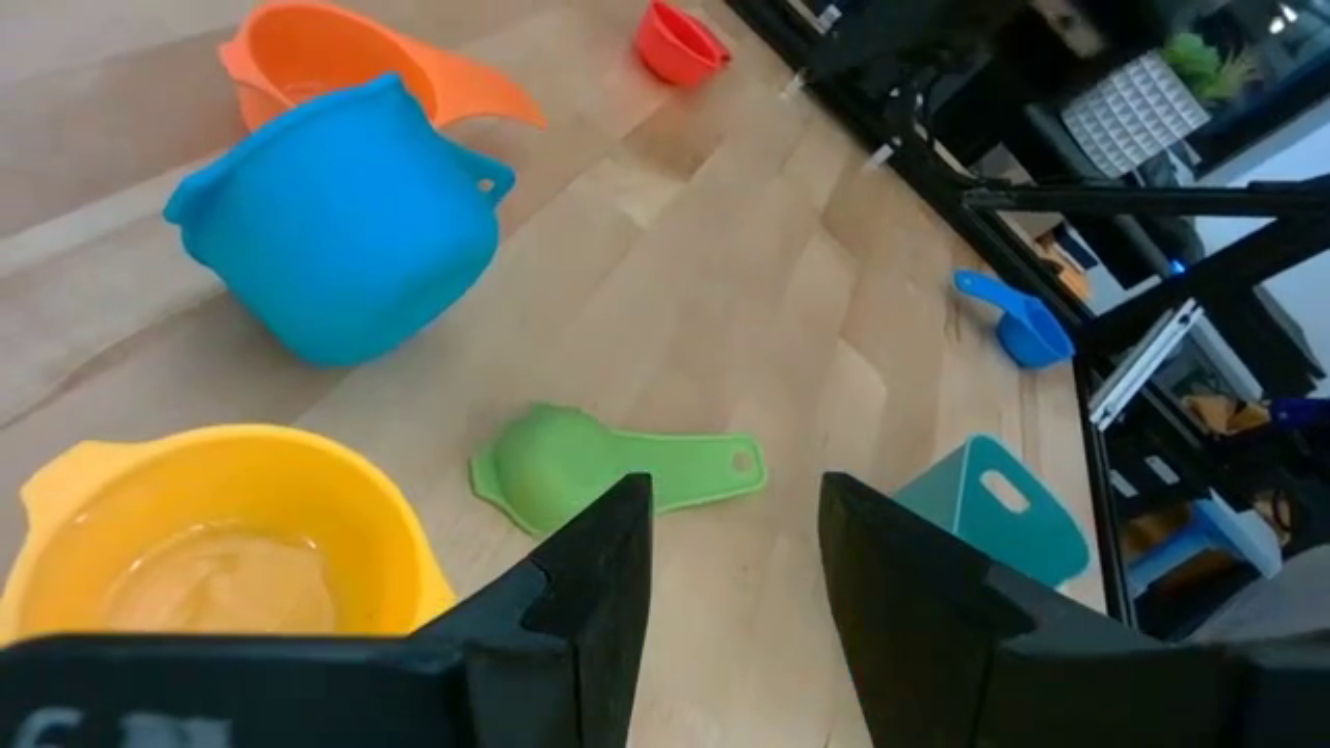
Looking at the light blue cup @ [339, 225], how wide is it? Give it in mm. 73 mm
ok so the light blue cup @ [339, 225] and the orange cup @ [306, 50], which one is further away from the camera in this shot The orange cup
depth from camera for the yellow cup @ [264, 481]
Give it in mm. 180 mm
